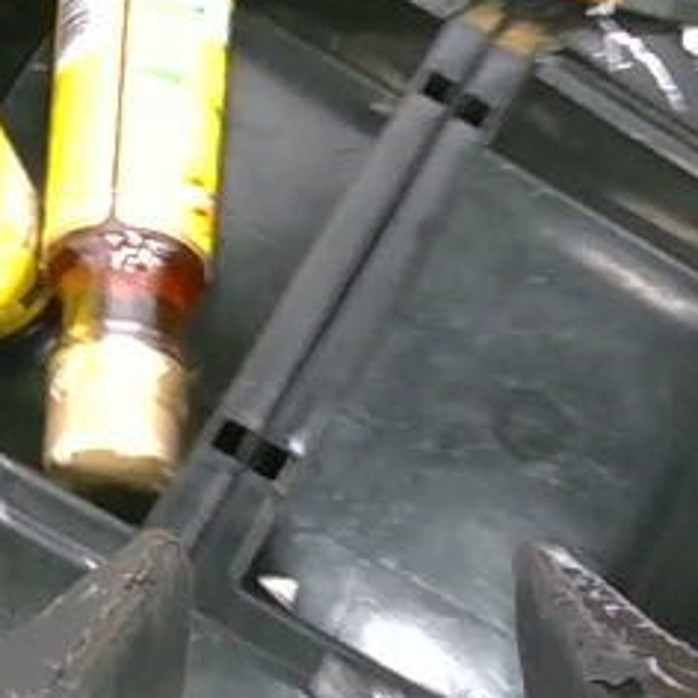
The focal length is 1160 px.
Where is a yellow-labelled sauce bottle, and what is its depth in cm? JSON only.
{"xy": [143, 19], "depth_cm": 27.0}
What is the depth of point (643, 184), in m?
0.313
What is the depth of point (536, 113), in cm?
30.5
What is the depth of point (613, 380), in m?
0.328
